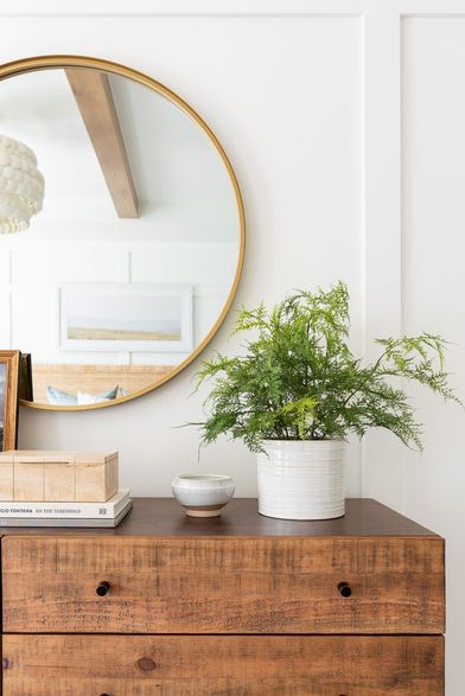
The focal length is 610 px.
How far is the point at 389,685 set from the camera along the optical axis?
43.3 inches

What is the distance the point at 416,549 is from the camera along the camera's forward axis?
1112 mm

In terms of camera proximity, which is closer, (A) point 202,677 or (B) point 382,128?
(A) point 202,677

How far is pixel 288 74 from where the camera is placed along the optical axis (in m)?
1.66

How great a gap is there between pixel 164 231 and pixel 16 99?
53 centimetres

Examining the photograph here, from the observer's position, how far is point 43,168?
1596mm

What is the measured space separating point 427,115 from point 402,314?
539 mm

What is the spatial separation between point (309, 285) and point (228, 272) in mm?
218

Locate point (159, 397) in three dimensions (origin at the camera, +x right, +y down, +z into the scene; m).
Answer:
(-0.19, 0.13, 1.60)

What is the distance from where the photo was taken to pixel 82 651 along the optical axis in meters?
1.09

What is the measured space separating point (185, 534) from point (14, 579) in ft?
1.07

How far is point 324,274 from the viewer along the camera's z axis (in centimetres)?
164

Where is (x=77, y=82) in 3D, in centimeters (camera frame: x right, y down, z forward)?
(-41, -70, 162)

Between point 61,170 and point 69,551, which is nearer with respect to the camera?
point 69,551

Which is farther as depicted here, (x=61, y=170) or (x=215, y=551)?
(x=61, y=170)

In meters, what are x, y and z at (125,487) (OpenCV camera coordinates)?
(-0.29, 0.37, 1.59)

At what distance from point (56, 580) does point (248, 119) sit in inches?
48.5

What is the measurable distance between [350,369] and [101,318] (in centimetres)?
66

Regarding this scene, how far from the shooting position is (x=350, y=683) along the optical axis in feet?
3.59

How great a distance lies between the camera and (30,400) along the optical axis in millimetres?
1566

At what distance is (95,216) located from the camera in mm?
1600
